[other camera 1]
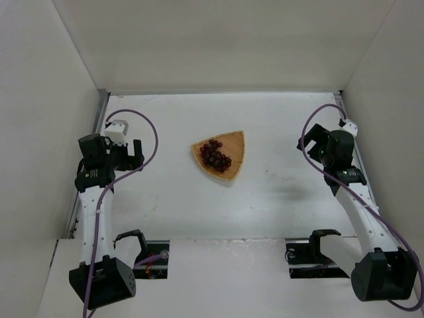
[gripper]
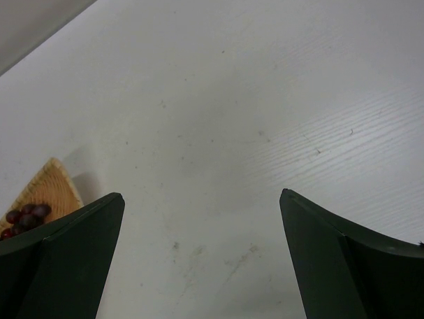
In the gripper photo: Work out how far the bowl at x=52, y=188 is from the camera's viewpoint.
39.3 centimeters.
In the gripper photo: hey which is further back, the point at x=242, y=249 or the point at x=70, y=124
The point at x=70, y=124.
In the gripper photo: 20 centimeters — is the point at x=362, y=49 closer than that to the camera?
No.
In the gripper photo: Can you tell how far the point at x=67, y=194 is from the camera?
37.6 centimeters.
